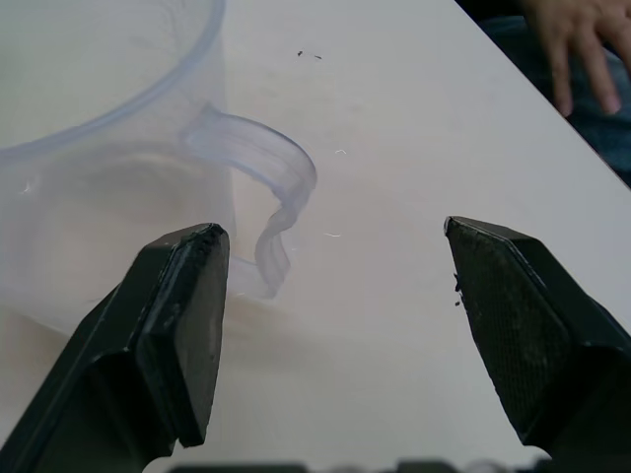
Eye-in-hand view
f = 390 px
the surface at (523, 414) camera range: 6.7 cm
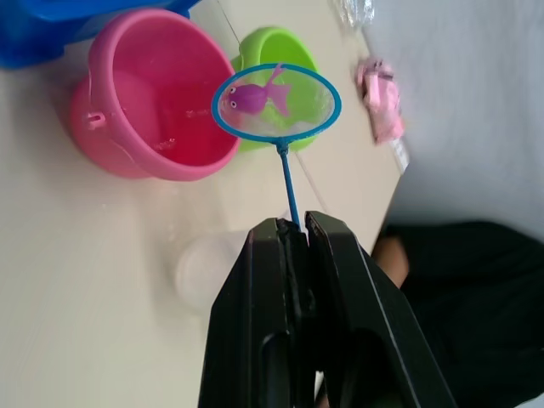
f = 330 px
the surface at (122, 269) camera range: 27.5 cm
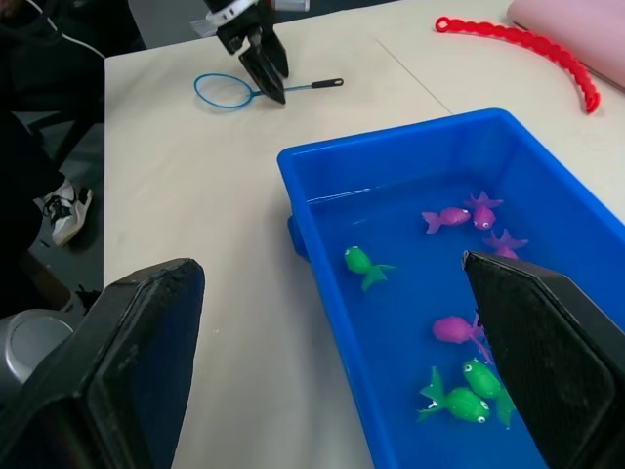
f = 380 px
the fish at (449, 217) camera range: 31.1 cm
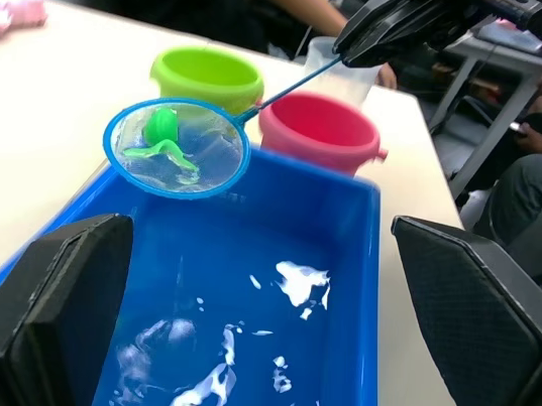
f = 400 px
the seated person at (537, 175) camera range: 97.0 cm
